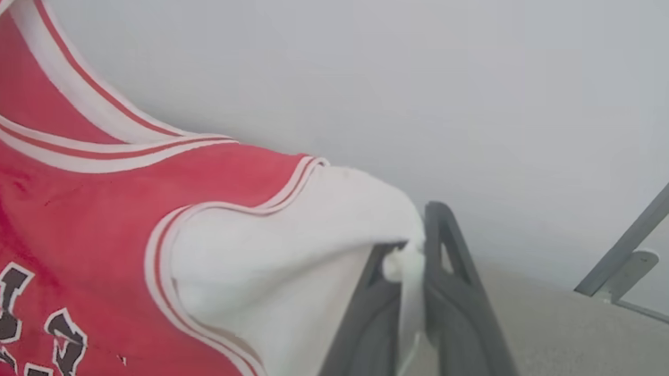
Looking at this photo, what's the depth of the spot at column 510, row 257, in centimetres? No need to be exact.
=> That's 70 centimetres.
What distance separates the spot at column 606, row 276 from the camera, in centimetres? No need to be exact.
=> The spot at column 606, row 276 sits about 67 centimetres away.
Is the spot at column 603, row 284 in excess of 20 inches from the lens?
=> Yes
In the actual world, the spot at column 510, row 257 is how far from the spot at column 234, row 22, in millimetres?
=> About 535 millimetres, straight-line.
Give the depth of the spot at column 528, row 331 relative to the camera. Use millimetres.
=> About 461 millimetres.
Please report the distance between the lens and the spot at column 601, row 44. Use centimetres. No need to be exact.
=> Estimated at 40 centimetres.
